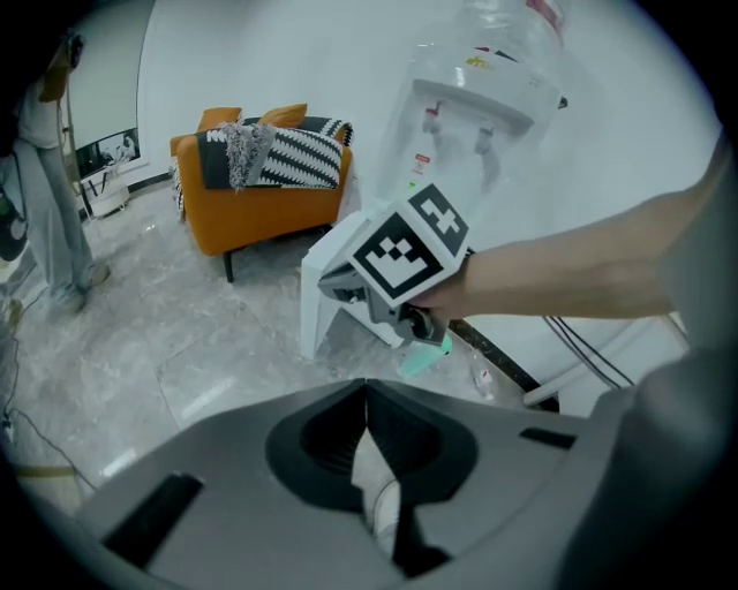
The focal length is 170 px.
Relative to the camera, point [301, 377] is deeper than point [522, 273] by 37.9 cm.
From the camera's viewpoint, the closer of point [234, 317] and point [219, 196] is point [219, 196].
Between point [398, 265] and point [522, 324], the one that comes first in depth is point [398, 265].
